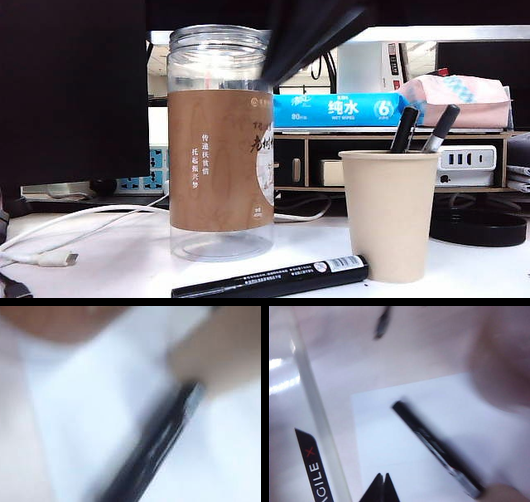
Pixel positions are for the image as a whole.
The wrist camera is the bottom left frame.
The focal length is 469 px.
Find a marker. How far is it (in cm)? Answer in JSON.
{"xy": [145, 454], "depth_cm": 27.8}
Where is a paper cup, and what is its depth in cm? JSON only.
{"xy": [243, 340], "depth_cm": 30.9}
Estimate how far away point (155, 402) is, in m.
0.326
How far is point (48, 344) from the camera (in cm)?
26.3
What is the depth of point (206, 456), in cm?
32.7
